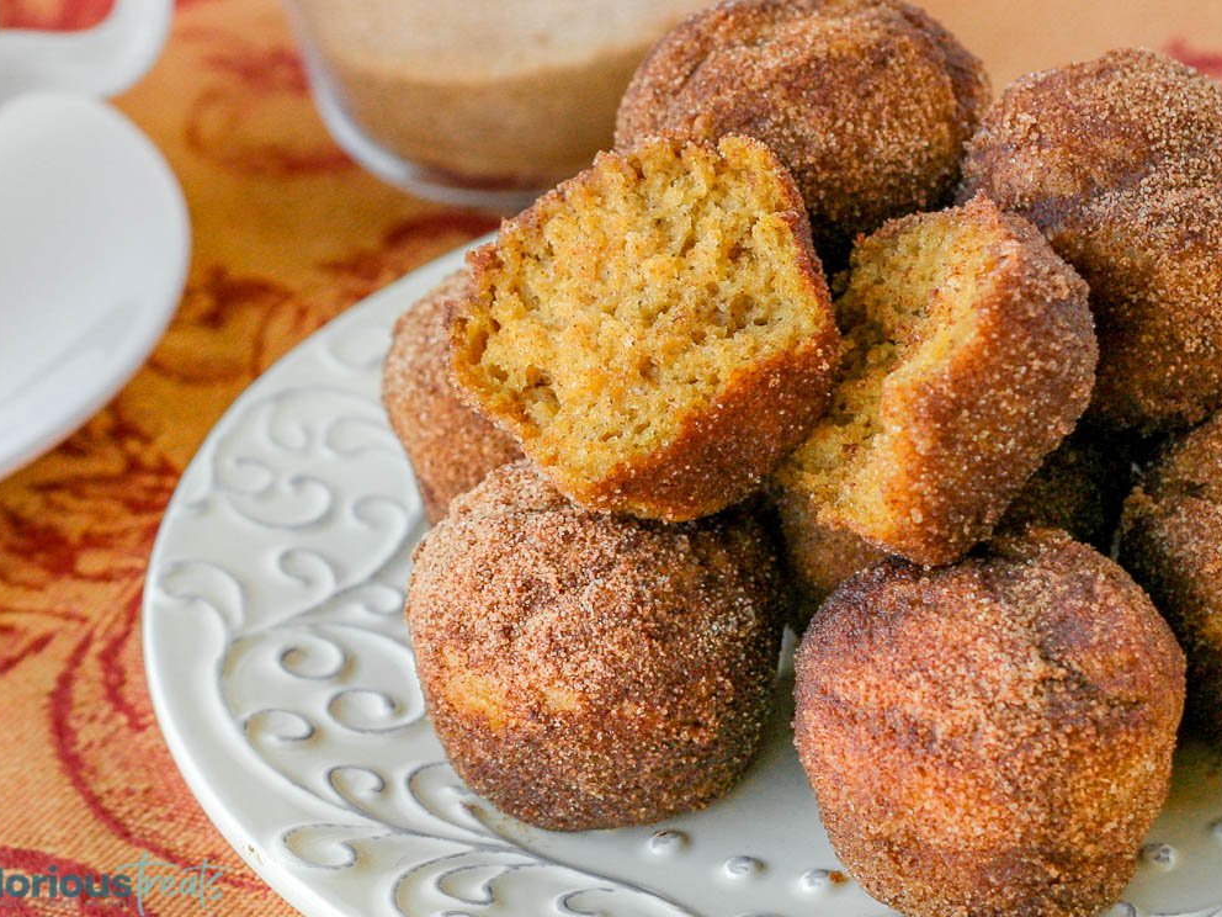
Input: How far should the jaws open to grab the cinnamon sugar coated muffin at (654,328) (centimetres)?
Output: 4.5 cm
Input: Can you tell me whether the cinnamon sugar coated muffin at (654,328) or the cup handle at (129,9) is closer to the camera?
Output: the cinnamon sugar coated muffin
